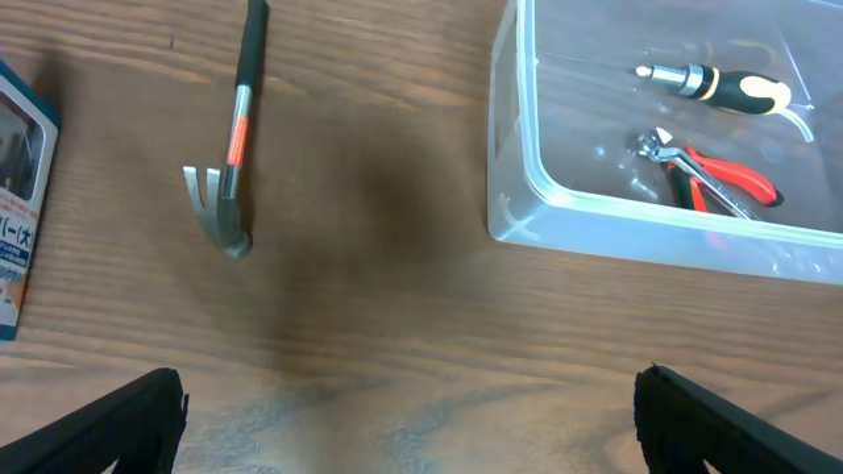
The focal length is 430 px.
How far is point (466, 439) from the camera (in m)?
0.240
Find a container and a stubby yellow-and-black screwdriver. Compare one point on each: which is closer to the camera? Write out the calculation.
Container: pixel (581, 195), depth ≈ 18.7 cm
Stubby yellow-and-black screwdriver: pixel (739, 91), depth ≈ 32.9 cm
Comparison: 18.7 < 32.9
Closer to the camera: container
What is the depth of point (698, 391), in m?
0.073
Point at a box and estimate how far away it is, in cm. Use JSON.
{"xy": [28, 117], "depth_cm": 23.0}
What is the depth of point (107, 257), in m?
0.237
